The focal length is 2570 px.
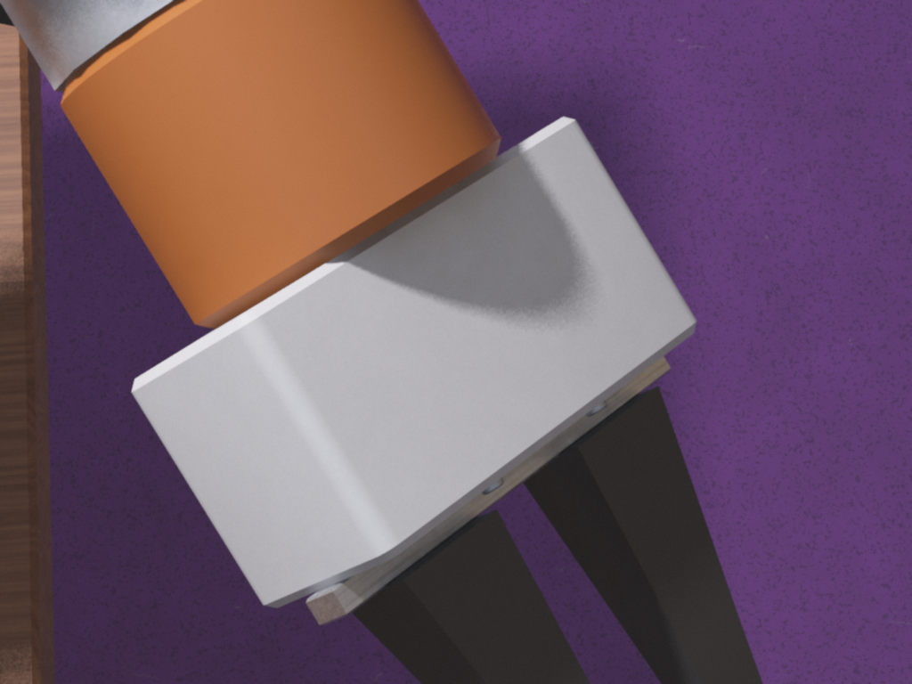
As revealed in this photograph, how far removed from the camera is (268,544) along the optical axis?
49.3 centimetres

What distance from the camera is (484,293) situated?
1.654 feet

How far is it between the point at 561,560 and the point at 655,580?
0.78 m

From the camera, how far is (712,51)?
1.40 meters

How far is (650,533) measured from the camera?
531 mm

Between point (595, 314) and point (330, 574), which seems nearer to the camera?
point (330, 574)

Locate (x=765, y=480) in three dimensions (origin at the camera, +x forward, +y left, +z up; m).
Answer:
(1.317, -0.159, -0.071)

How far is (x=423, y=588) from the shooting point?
490 mm

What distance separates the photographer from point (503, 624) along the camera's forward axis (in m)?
0.50

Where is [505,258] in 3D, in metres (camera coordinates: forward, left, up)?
(0.510, -0.010, 0.017)

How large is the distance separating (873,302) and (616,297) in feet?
2.77

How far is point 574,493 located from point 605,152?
0.86 metres

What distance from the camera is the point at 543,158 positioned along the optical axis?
0.53 meters

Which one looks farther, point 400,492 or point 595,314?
point 595,314

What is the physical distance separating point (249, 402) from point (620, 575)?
98 millimetres

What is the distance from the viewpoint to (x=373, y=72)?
0.49 metres

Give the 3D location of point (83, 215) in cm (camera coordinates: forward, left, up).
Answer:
(136.0, 19.7, 6.7)

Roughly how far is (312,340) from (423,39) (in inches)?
2.64

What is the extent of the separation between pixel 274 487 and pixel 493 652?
0.178ft

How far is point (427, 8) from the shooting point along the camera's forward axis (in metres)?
1.40

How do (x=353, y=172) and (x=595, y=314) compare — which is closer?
(x=353, y=172)
